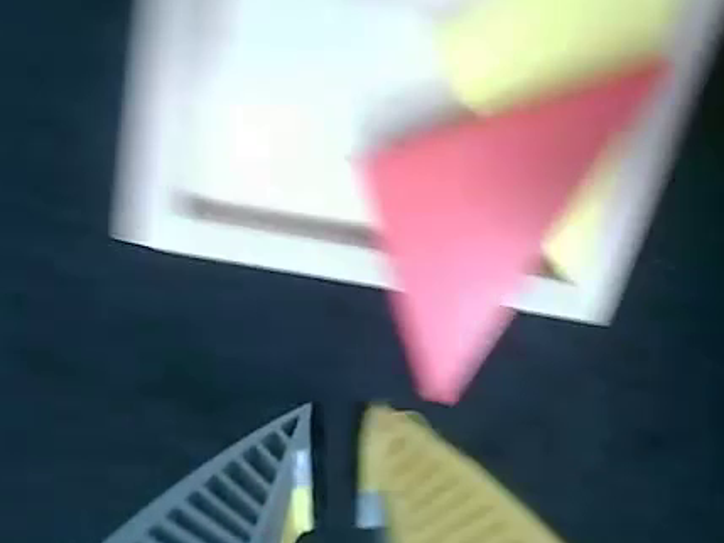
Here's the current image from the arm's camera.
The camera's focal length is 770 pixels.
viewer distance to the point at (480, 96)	7.0in
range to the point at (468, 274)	7.6in
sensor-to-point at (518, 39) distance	6.9in
